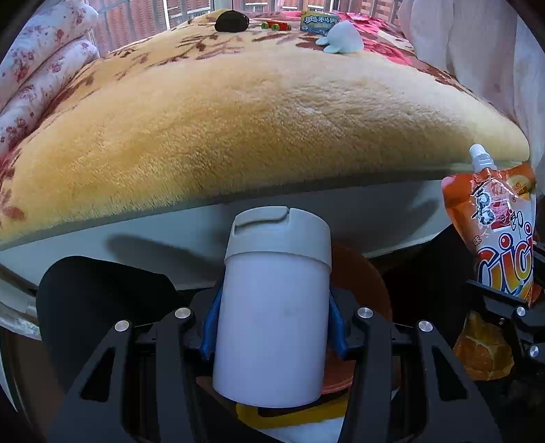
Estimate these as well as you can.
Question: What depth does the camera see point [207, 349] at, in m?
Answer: About 0.065 m.

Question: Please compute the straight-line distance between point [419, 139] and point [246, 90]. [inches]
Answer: roughly 5.3 in

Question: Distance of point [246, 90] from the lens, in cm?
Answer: Looks like 11.5 cm.

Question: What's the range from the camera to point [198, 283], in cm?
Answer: It's about 43.4 cm away.

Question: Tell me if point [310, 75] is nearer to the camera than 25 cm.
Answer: yes

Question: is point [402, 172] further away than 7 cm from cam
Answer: yes

